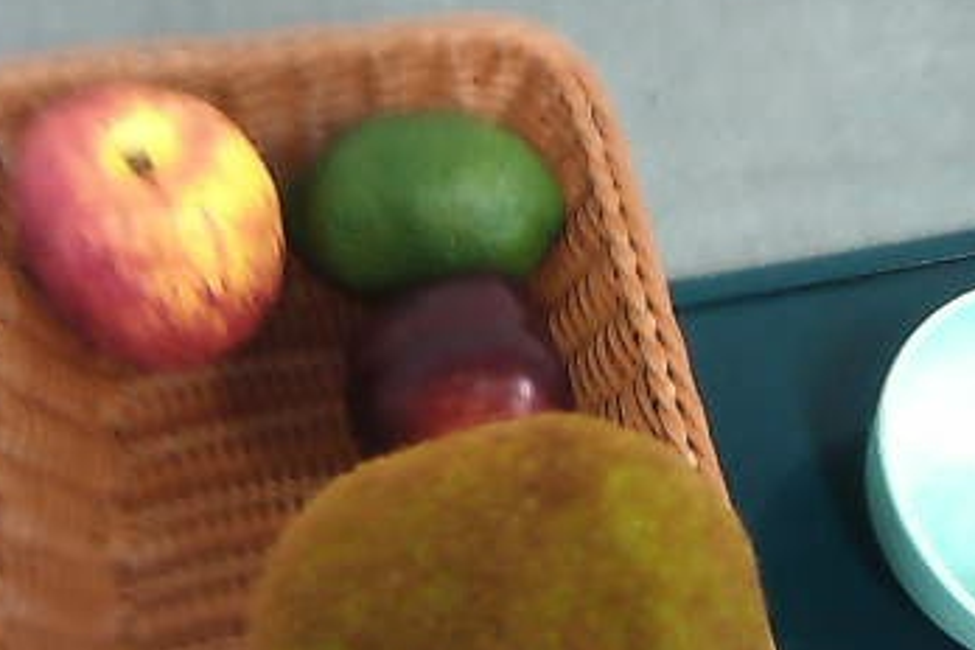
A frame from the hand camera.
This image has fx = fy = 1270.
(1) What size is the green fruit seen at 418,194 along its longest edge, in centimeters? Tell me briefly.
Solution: I'd put the green fruit seen at 418,194 at 7.4 cm.
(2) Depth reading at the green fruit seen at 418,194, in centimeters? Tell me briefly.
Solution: The green fruit seen at 418,194 sits about 36.4 cm away.
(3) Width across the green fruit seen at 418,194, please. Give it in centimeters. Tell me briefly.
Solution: 5.1 cm or so.
